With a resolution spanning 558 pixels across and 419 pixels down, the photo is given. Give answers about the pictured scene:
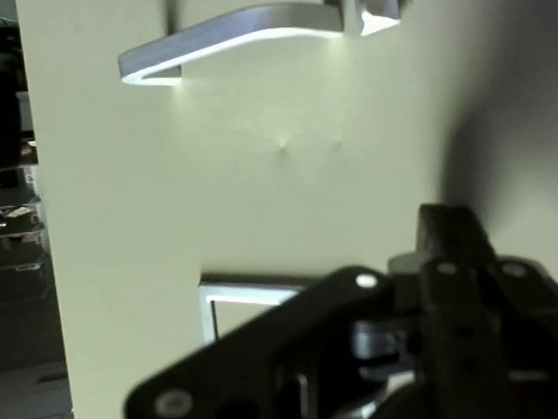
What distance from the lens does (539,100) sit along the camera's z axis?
0.189 meters

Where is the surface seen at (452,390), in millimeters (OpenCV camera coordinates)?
(25, 26, 81)

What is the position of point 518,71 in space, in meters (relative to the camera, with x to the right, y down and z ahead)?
(0.083, -0.048, 0.193)

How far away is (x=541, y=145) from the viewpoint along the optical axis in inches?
7.46

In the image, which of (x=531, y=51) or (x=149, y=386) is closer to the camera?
(x=149, y=386)

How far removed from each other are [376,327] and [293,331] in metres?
0.023

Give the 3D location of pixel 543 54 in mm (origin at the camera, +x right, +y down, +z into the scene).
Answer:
(89, -52, 186)

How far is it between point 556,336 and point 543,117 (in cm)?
11.7

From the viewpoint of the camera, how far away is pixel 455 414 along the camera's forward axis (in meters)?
0.075

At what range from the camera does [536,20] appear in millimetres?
187

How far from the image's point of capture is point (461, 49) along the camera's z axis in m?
0.209

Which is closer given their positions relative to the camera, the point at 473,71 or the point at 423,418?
the point at 423,418

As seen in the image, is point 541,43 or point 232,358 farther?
point 541,43

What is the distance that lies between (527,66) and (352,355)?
0.126 metres

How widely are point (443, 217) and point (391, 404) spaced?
0.074 meters

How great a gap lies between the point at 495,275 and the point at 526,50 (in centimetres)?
10.4

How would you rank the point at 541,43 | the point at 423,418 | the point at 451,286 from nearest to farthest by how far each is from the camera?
the point at 423,418 → the point at 451,286 → the point at 541,43

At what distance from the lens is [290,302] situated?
114mm

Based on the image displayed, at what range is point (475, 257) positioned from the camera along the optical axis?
5.25 inches

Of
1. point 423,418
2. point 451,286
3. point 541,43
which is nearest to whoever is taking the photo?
point 423,418

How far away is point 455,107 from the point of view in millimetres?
214

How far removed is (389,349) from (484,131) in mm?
114

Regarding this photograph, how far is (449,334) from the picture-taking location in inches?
3.74
